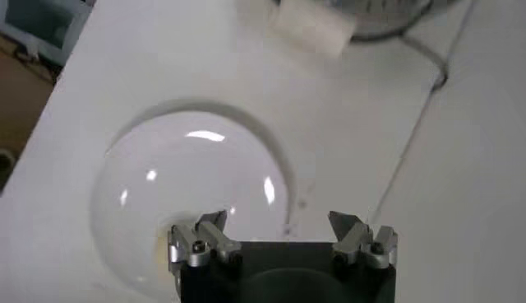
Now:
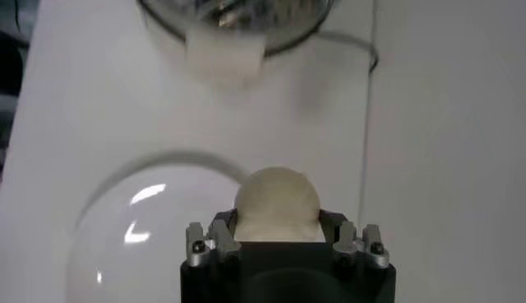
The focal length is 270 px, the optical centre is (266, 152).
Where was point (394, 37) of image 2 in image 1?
[472, 62]
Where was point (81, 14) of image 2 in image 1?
out of view
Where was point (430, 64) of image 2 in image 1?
[497, 101]
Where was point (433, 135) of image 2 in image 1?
[470, 171]
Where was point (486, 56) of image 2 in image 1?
out of view
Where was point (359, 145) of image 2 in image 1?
[396, 156]
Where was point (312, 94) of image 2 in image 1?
[370, 93]
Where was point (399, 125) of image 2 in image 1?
[441, 150]
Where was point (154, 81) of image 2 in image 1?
[227, 32]
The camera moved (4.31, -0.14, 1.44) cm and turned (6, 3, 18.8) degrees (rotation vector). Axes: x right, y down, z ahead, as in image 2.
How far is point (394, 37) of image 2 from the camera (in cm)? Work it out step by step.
Same point in image 1: (472, 62)
Lens distortion: small
With the camera's turn undone = (472, 62) rotated by (-6, -3, -18.8) degrees = (411, 40)
Disparity in x = 411 - 394 = 17 px
Pixels from centre = 411 - 266 = 145 px
Depth = (focal length * move right - pixels from centre * move ahead) / disparity = (270 * 4.31 - 145 * 1.44) / 17 = (1163.7 - 208.8) / 17 = 954.9 / 17 = 56.2 cm
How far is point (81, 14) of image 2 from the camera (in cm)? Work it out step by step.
Same point in image 1: out of view, so can't triangulate
Depth by eye ~ 43.1 cm
